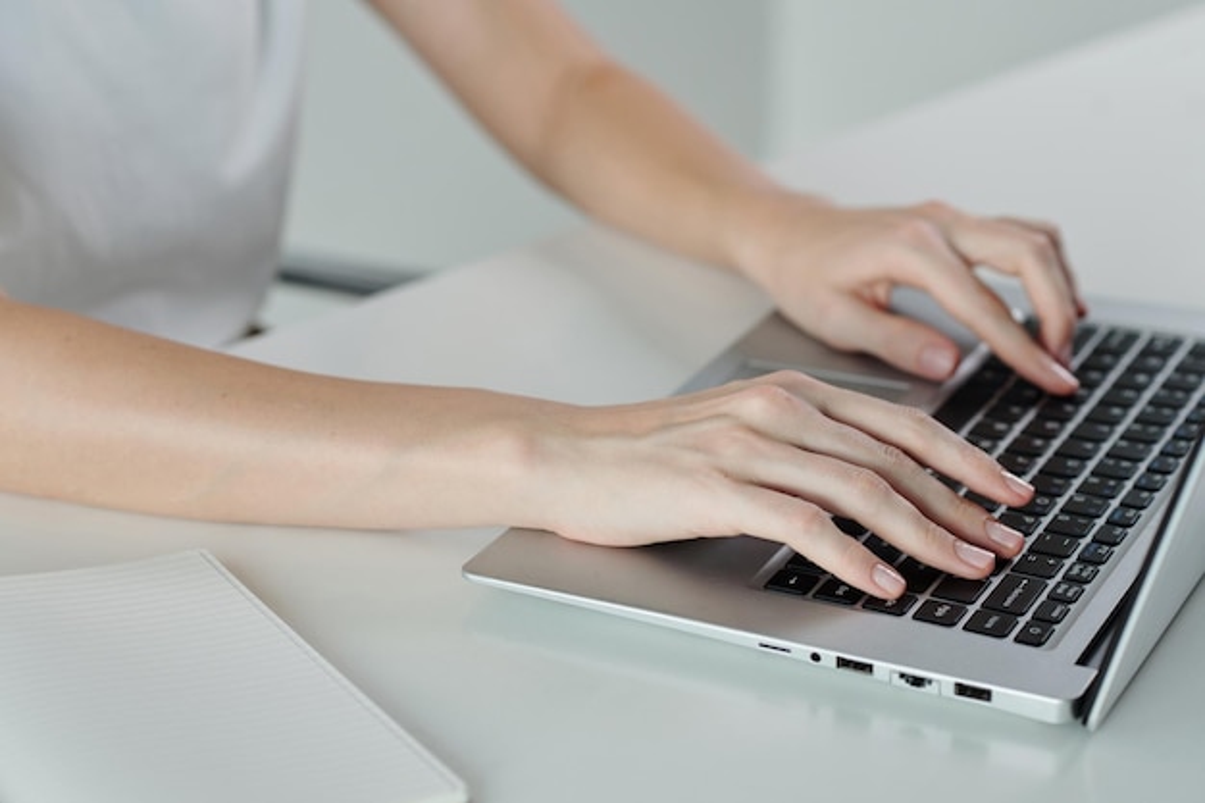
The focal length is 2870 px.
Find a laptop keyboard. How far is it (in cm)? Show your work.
Location: (1069, 482)
Opposite edges: (876, 613), (1204, 347)
Size in the image = √((1204 − 876)² + (613 − 347)²) = 422 px
Actual size ≈ 15.1 cm
Distance = focal length × actual size / size in the image = 2870 × 15.1 / 422 = 102.7 cm
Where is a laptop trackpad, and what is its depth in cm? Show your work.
Location: (844, 364)
Opposite edges: (740, 357), (974, 347)
Size in the image = √((974 − 740)² + (357 − 347)²) = 234 px
Actual size ≈ 9.5 cm
Distance = focal length × actual size / size in the image = 2870 × 9.5 / 234 = 116.5 cm
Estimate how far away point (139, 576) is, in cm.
96.5
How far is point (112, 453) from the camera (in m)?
1.016
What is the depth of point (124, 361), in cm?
102.9
